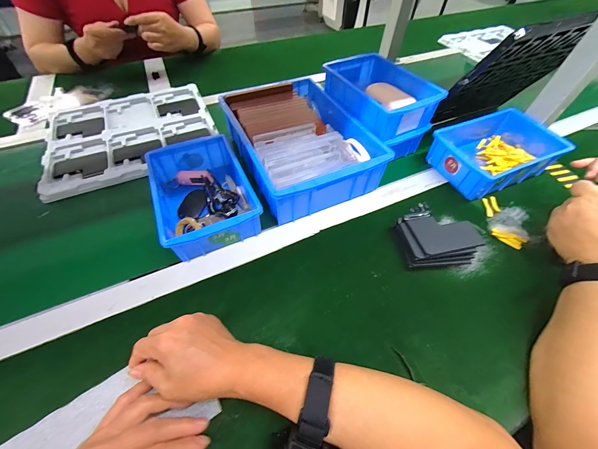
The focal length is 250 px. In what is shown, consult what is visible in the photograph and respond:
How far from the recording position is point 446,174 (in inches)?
18.20

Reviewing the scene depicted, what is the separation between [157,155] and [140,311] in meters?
0.240

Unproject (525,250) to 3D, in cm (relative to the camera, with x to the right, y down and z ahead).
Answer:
(34.2, 3.9, 38.3)

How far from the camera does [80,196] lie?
1.500 feet

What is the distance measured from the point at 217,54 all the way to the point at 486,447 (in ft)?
3.179

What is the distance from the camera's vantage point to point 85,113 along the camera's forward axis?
542 mm

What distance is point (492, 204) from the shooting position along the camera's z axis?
434 mm

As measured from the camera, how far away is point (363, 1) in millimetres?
1064

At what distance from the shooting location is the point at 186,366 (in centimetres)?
22.9

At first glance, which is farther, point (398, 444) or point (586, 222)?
point (586, 222)

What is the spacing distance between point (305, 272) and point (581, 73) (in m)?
0.537

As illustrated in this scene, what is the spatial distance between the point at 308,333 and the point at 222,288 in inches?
4.97

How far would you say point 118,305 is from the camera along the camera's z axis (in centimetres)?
32.2

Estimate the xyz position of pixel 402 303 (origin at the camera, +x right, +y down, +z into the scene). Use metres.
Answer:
(0.134, 0.102, 0.328)

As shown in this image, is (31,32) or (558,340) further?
(31,32)

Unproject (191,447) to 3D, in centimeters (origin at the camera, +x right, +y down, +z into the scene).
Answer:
(-9.2, 19.1, 21.7)

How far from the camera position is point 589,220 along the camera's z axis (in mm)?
283

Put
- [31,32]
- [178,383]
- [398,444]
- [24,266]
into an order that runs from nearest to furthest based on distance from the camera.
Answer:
1. [398,444]
2. [178,383]
3. [31,32]
4. [24,266]

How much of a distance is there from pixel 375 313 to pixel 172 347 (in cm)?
23.2

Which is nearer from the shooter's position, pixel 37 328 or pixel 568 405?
pixel 568 405

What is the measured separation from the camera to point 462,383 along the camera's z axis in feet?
0.920

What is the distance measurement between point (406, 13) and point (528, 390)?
2.639 feet

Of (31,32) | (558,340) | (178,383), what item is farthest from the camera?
(31,32)
